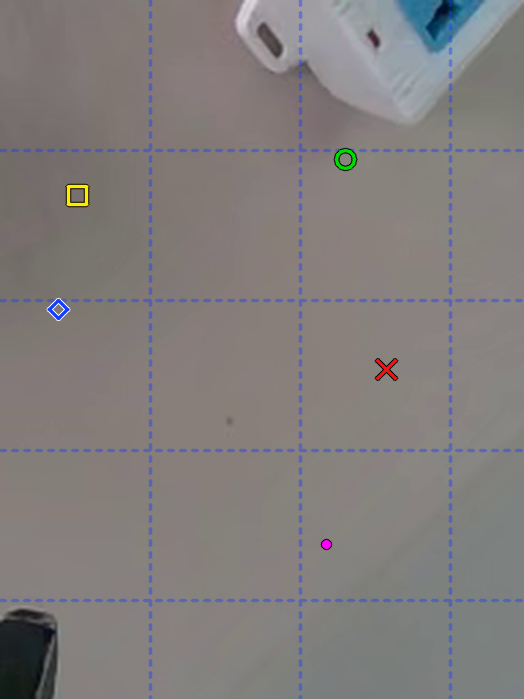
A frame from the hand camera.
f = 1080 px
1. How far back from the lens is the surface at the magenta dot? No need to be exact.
0.31 m
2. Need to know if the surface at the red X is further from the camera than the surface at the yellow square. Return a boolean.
True
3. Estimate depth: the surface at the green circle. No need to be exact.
0.25 m
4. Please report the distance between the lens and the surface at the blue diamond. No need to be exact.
0.23 m
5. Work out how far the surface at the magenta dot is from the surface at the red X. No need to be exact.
0.05 m
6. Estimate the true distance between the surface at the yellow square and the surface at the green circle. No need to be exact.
0.07 m
